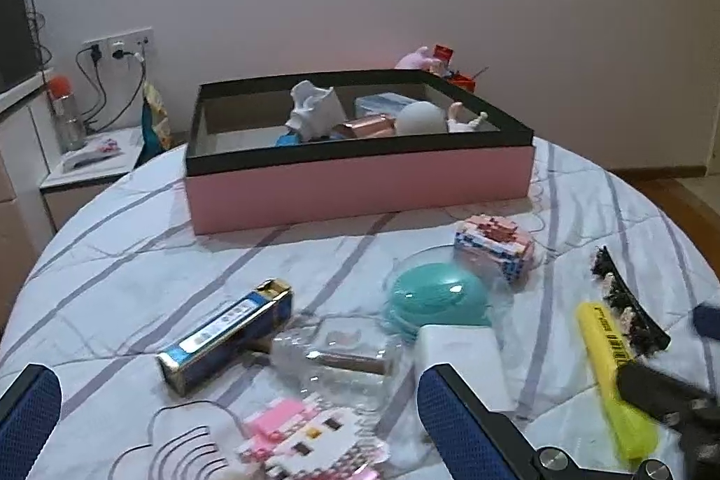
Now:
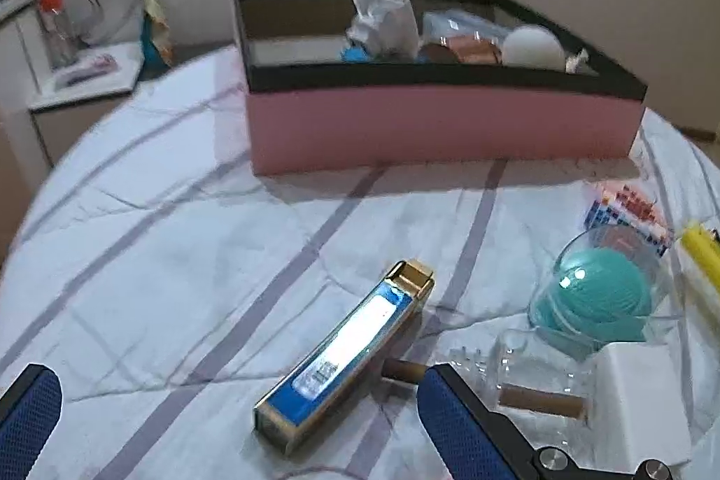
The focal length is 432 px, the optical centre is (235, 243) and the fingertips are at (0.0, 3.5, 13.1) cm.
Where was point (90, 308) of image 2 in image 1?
[72, 314]
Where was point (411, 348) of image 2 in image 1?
[271, 334]
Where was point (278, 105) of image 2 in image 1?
[209, 184]
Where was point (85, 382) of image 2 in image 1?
[65, 355]
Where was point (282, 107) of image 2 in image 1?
[212, 185]
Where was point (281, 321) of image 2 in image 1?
[191, 321]
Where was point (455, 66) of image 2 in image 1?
[354, 141]
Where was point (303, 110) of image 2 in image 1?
[228, 187]
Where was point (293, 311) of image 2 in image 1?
[199, 315]
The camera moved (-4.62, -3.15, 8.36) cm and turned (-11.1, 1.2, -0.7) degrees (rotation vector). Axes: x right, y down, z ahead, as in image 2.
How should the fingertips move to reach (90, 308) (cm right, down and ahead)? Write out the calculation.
Same point in image 1: (72, 314)
Lens distortion: small
Without the rotation = (72, 314) rotated by (11.1, -1.2, 0.7) degrees = (63, 228)
Parallax in y = 228 - 308 = -80 px
Pixels from centre = 228 - 243 = -15 px
Depth = (focal length * move down - pixels from centre * move ahead) / parallax = (432 * (-3.15) - (-15) * 8.36) / (-80) = (-1360.8 - (-125.4)) / (-80) = -1235.4 / (-80) = 15.4 cm
Right of the camera ~ -5.5 cm
Down from the camera ~ 2.5 cm
Offset = (right, down, depth) - fingertips = (-5.5, 2.5, 15.4) - (0.0, 3.5, 13.1) = (-5.5, -1.0, 2.3) cm
If I closed now, would that point be between the fingertips? no
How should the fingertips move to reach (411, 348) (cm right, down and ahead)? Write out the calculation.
Same point in image 1: (271, 334)
Lens distortion: too large to triangulate
Depth ~ 13.9 cm
Right of the camera ~ 6.2 cm
Down from the camera ~ 3.7 cm
Offset = (right, down, depth) - fingertips = (6.2, 3.7, 13.9) - (0.0, 3.5, 13.1) = (6.2, 0.2, 0.8) cm
If I closed now, would that point be between the fingertips? no
